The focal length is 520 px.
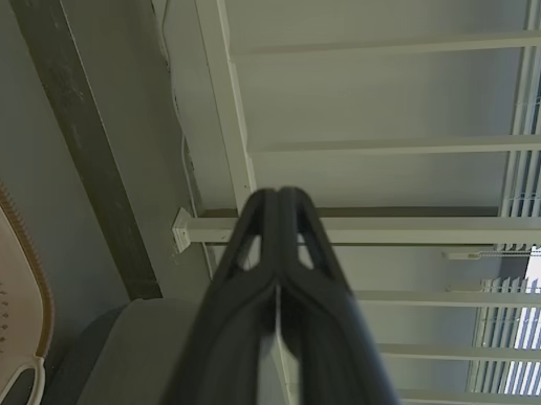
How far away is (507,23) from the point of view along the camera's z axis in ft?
2.87

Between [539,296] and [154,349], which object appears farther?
[539,296]

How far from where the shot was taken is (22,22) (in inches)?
27.86

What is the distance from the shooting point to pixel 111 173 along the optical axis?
0.87 m

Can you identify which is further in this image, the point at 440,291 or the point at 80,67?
the point at 440,291

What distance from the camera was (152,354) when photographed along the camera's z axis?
0.73 m

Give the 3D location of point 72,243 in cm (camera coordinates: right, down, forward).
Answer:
(-33.2, 6.7, 85.1)

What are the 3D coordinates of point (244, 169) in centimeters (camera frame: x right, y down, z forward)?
(-5.1, -6.8, 99.5)

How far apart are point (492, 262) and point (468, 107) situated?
1.266 feet

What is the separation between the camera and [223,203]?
4.164ft

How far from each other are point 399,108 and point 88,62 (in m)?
0.56

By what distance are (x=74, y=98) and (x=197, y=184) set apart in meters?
0.50

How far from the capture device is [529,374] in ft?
4.20

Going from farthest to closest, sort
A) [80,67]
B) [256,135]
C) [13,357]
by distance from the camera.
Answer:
[256,135], [80,67], [13,357]

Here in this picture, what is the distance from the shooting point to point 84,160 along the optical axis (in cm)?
85.5

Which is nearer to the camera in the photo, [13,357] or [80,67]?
[13,357]

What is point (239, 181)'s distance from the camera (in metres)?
1.01

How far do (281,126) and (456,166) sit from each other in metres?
0.37

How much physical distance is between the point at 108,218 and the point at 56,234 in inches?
5.38

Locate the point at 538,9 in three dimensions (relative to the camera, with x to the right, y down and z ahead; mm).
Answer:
(433, -313, 810)

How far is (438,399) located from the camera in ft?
4.46

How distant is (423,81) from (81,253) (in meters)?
0.69

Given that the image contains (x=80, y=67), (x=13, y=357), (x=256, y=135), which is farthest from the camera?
(x=256, y=135)
